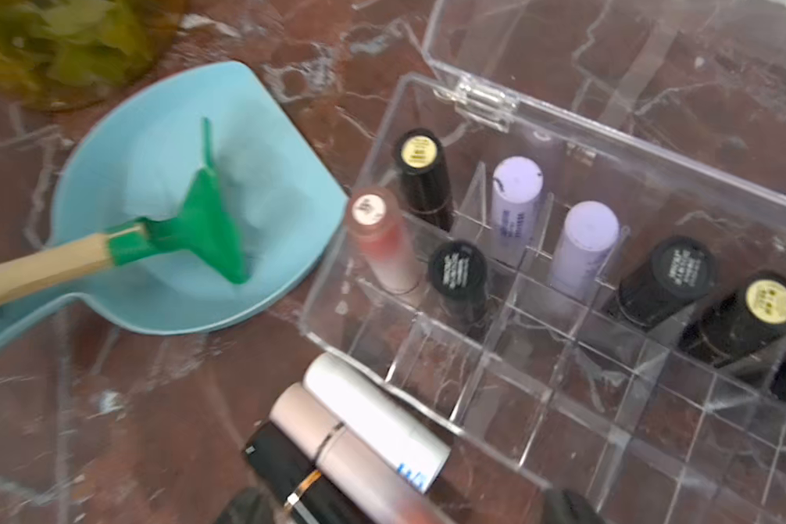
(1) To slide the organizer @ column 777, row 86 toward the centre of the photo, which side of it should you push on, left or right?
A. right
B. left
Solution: A
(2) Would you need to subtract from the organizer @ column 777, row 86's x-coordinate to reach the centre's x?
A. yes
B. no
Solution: A
